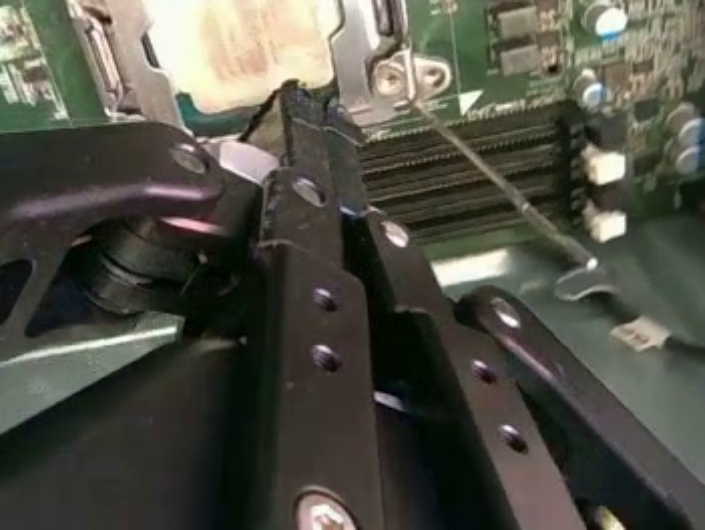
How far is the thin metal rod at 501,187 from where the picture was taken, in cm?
24.0 cm
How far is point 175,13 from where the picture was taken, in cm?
18.9 cm
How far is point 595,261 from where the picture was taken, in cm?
24.6 cm
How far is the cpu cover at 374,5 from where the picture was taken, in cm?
19.6 cm
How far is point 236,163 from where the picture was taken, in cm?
12.6 cm
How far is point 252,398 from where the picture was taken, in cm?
7.6 cm
